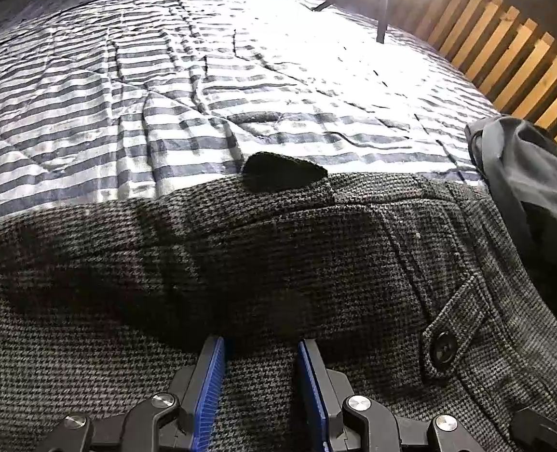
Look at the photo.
How far off is the spot at [43, 267] from whoever took this picture? (Unit: cm) -> I'd say 9.4 cm.
Give me the depth of the striped quilt located at [162, 97]. (Unit: cm)
If it isn't there, say 'None'. -> Roughly 19.0 cm.
